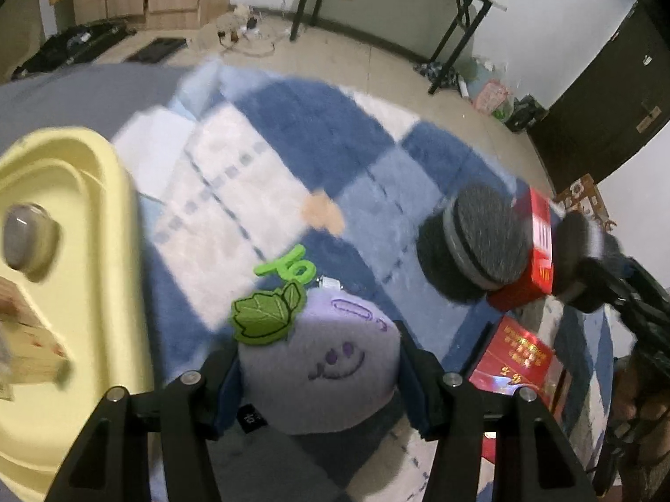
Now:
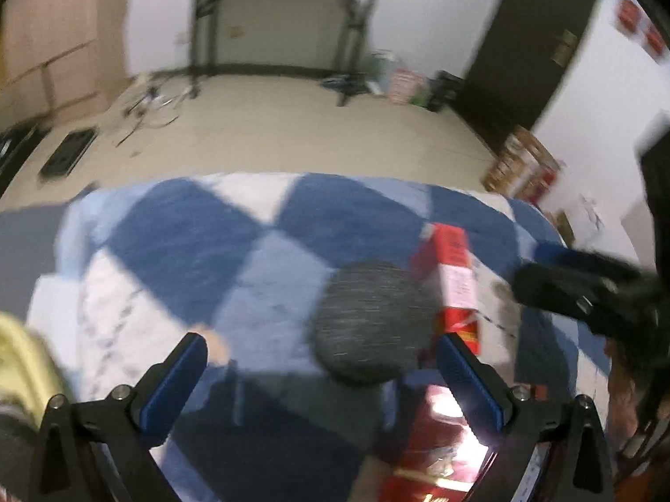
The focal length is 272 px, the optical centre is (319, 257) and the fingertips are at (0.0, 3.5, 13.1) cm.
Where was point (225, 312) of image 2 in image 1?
[349, 191]
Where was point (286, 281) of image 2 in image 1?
[405, 188]
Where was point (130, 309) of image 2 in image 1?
[250, 159]
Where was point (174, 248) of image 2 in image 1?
[307, 126]
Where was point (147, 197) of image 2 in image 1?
[285, 82]
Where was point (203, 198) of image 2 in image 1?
[340, 100]
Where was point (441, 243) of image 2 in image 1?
[533, 200]
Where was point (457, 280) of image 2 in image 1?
[543, 231]
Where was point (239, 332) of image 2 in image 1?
[359, 212]
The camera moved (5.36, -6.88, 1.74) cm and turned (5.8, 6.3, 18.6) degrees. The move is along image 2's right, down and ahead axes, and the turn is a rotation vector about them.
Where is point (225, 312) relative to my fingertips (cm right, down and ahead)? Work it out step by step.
Same point in image 1: (349, 191)
Lens distortion: small
With the camera's turn undone = (349, 191) rotated by (-5.8, -6.3, -18.6) degrees = (301, 218)
Shift in y = 218 - 312 = -94 px
Pixels from centre = 218 - 257 = -39 px
Depth = (focal length * move down - pixels from centre * move ahead) / shift = (272 * (-6.88) - (-39) * 1.74) / (-94) = (-1871.36 - (-67.86)) / (-94) = -1803.5 / (-94) = 19.2 cm
Right of the camera: about -7.0 cm
Down from the camera: about 4.0 cm
Offset = (right, down, depth) - fingertips = (-7.0, 4.0, 19.2) - (0.0, 3.5, 13.1) = (-7.0, 0.5, 6.1) cm
Is that point where the fingertips would close? no
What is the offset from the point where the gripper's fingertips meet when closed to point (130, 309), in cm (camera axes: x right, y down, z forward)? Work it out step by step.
Same point in image 1: (250, 159)
Lens distortion: too large to triangulate
Estimated depth: about 16.5 cm
Right of the camera: about -14.1 cm
Down from the camera: about 3.9 cm
Offset = (right, down, depth) - fingertips = (-14.1, 3.9, 16.5) - (0.0, 3.5, 13.1) = (-14.1, 0.4, 3.4) cm
Is that point where the fingertips would close? no
